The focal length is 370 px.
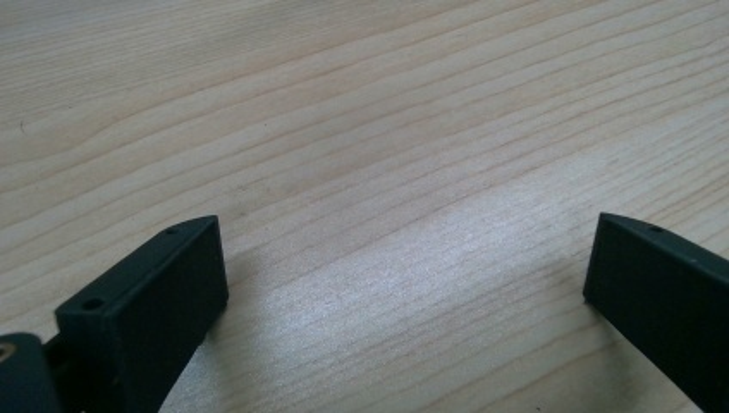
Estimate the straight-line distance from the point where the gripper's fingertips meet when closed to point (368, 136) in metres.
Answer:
0.036

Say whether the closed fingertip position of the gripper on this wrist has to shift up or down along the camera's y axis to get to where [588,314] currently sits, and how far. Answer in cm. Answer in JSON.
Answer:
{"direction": "down", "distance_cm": 2.2}

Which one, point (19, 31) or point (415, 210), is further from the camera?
point (19, 31)

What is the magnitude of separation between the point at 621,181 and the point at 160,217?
14.7 cm

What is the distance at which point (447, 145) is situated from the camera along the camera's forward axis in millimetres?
127

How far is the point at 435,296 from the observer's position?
10.5 cm

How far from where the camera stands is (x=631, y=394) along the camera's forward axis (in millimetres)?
90

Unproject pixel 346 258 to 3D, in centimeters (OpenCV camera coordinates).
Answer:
(-0.5, 1.5, 10.9)

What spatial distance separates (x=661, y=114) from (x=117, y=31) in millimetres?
211

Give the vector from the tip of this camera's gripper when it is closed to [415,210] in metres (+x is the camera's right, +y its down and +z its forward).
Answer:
(0.006, -0.006, 0.003)

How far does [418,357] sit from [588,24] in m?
0.150

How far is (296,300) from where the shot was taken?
10.4 cm

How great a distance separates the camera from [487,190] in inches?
4.71

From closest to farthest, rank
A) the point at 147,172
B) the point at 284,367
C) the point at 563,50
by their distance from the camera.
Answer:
the point at 284,367, the point at 147,172, the point at 563,50

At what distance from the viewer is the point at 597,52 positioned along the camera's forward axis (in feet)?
0.482

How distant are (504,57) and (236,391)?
14.6 cm

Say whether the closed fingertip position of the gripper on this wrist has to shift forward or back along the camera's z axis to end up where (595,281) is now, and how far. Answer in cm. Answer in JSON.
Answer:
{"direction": "back", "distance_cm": 2.6}

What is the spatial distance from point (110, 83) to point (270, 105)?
0.062 metres

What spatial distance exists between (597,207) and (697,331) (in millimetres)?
59

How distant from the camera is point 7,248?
0.353 ft

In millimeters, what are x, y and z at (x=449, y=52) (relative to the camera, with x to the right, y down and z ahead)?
(33, -61, 147)

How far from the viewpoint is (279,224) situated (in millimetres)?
114

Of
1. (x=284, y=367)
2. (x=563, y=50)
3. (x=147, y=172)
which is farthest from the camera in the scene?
(x=563, y=50)

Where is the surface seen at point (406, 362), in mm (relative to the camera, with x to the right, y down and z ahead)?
(11, 41, 98)

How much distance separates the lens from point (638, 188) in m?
0.120

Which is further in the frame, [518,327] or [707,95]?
[707,95]

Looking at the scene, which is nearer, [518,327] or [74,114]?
[518,327]
